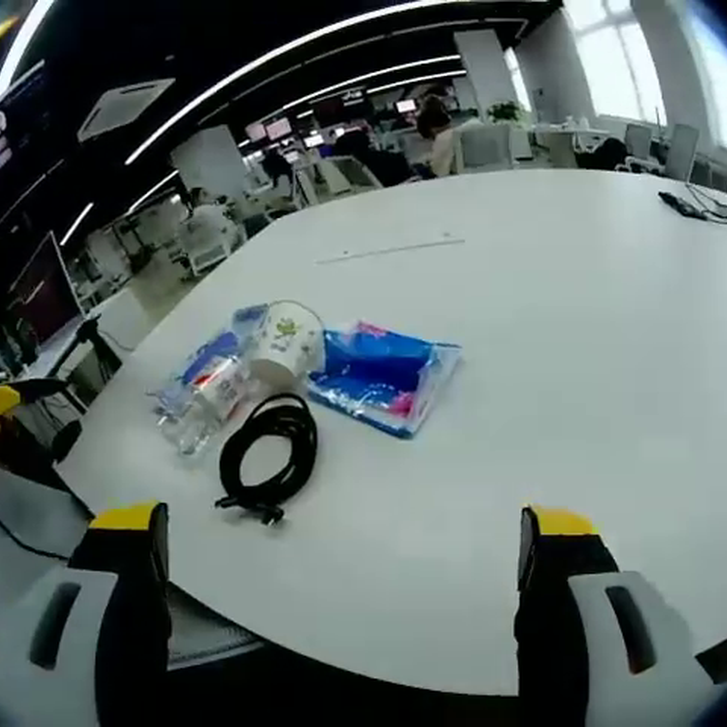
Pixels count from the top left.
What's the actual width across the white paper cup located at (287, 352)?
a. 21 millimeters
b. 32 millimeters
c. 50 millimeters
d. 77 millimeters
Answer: d.
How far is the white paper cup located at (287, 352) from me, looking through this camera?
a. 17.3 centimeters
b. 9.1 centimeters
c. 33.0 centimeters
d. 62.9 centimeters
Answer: c.
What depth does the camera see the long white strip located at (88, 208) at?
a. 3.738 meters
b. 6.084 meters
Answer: a.
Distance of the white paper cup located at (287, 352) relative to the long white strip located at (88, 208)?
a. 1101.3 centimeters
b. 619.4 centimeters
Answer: b.
